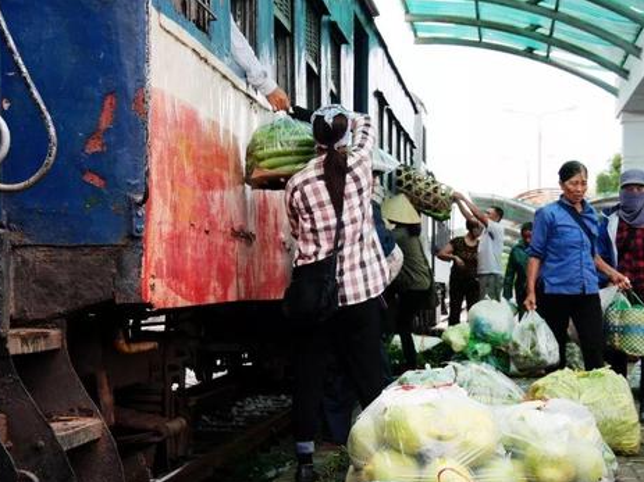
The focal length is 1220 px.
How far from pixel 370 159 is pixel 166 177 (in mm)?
1714

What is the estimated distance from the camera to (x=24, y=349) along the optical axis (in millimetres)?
3926

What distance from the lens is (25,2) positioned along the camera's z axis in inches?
173

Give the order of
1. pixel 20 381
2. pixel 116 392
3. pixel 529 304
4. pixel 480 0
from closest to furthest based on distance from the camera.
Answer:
pixel 20 381 → pixel 116 392 → pixel 529 304 → pixel 480 0

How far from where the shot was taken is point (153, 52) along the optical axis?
4427 mm

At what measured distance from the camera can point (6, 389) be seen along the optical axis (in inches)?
149

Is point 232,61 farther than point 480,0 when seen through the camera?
No

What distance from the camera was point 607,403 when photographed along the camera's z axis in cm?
668

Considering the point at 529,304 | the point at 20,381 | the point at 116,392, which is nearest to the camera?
the point at 20,381

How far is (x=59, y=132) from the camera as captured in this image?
4385 millimetres

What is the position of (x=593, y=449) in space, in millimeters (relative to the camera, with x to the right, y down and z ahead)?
(1111, 855, 4963)

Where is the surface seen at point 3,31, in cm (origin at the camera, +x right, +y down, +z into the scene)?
(-93, -62, 359)

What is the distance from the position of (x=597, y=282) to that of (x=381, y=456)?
3389mm

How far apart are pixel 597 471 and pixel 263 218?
2618 mm

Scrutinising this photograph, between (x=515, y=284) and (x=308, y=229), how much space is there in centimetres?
930

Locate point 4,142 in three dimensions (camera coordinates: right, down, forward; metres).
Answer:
(-0.86, -0.27, 3.31)

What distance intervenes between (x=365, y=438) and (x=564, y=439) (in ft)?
2.65

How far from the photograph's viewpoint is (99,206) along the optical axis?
4340 mm

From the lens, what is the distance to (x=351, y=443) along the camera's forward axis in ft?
16.1

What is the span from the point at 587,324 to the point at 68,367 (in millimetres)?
4321

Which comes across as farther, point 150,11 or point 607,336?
point 607,336

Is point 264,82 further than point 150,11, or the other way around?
point 264,82

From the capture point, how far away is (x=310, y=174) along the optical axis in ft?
19.4
